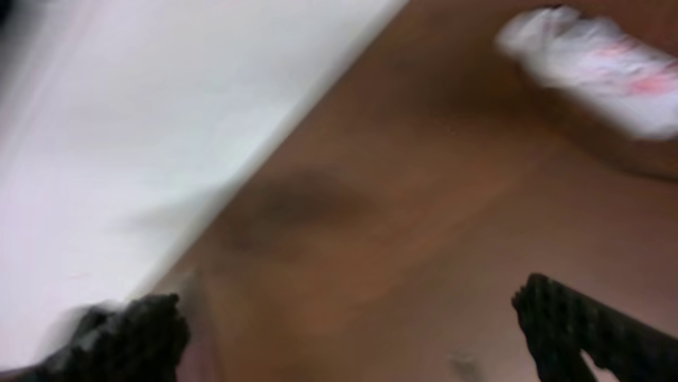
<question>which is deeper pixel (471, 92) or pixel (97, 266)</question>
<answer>pixel (97, 266)</answer>
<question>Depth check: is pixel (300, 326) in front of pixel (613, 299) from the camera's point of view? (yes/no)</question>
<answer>No</answer>
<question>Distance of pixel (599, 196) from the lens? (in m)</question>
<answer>0.376</answer>
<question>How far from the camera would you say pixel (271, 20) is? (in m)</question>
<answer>0.480</answer>
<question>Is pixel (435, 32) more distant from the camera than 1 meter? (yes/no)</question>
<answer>No</answer>
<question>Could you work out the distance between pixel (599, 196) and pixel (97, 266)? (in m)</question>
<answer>0.837</answer>
